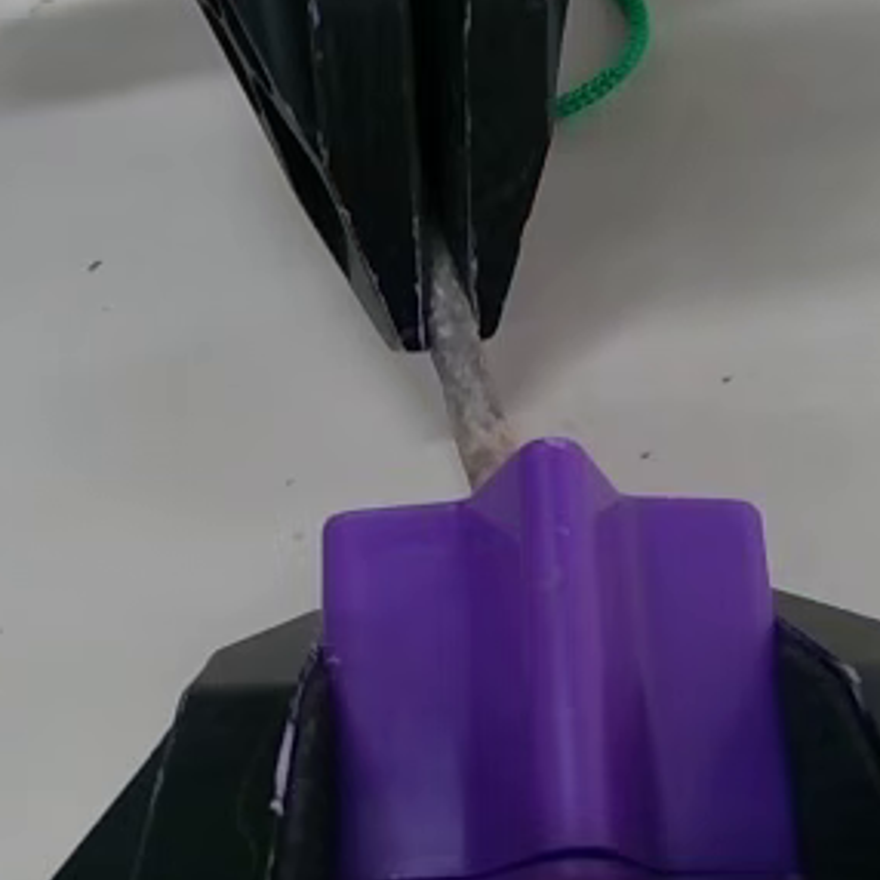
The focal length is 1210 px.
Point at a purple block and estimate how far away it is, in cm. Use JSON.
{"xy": [549, 644], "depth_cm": 7.5}
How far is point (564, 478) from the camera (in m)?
0.079
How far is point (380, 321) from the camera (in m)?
0.107
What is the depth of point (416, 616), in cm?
8.5
